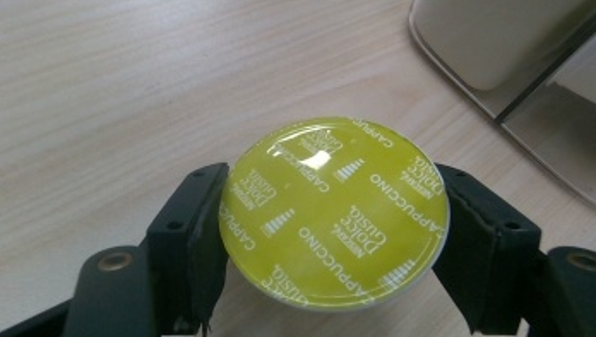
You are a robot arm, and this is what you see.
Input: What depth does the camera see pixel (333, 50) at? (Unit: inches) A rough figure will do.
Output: 7
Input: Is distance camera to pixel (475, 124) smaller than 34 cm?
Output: Yes.
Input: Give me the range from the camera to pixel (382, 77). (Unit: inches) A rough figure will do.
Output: 7
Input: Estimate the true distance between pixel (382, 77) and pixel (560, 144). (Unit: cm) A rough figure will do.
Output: 8
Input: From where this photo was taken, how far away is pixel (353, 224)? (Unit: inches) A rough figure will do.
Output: 3
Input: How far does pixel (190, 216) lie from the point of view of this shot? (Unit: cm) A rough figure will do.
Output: 7
